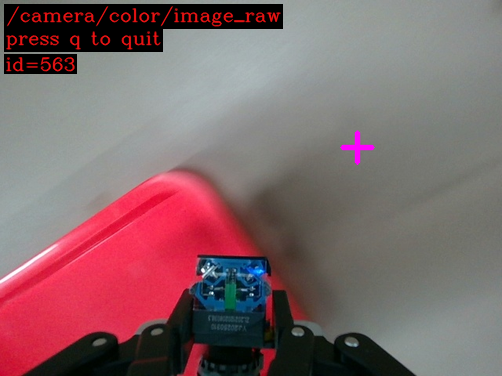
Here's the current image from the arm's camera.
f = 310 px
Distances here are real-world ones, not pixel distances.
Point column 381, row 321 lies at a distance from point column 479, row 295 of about 0.097 metres.
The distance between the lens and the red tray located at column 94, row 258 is 0.270 metres.
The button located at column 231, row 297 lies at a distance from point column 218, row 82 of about 0.171 metres.
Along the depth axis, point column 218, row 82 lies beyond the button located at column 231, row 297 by 0.103 metres.
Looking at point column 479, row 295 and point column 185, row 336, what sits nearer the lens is point column 185, row 336.
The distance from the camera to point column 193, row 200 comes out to 0.256 metres.
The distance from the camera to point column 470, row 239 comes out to 0.283 metres.
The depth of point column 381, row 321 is 0.309 metres.
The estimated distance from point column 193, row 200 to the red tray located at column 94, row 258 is 0.107 metres.
